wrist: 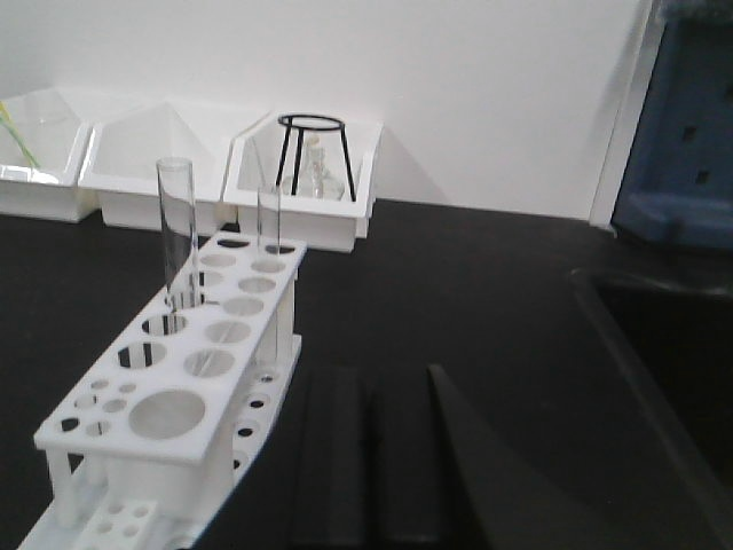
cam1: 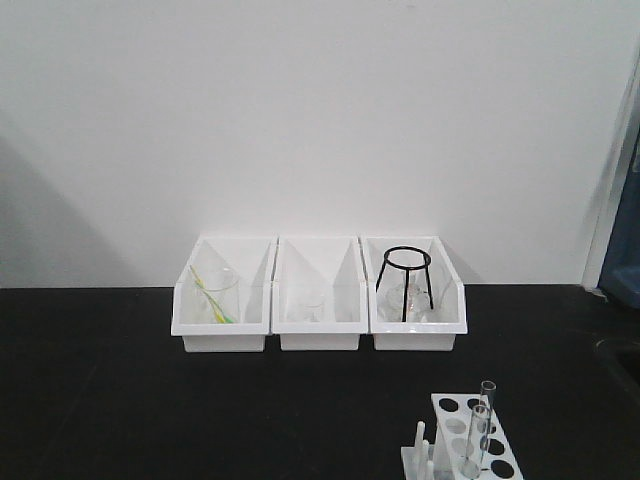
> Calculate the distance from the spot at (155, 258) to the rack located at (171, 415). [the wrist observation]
Around 37.7 centimeters.
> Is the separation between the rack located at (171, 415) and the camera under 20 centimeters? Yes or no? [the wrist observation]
No.
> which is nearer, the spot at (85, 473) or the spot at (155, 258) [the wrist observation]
The spot at (85, 473).
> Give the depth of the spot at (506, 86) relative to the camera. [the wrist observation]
Around 76.3 centimeters.
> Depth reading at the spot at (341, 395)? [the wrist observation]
Around 9.9 centimeters.
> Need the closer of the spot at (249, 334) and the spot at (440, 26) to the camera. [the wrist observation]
The spot at (249, 334).
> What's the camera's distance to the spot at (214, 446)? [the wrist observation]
Around 27.1 centimeters.
